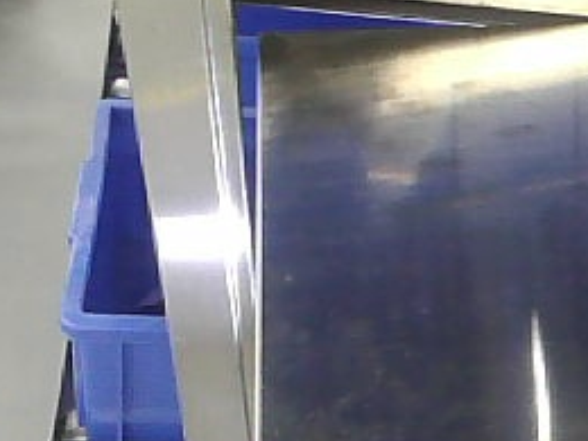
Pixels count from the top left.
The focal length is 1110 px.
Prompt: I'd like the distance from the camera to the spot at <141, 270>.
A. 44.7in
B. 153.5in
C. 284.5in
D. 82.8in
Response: A

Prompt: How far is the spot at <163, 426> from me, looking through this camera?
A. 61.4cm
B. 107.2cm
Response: B

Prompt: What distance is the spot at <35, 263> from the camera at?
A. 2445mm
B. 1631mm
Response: B

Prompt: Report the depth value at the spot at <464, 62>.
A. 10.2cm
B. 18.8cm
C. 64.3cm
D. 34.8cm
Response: C

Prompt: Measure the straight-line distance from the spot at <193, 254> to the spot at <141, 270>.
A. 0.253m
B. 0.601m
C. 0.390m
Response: C

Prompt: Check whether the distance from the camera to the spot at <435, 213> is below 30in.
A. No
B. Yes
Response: B

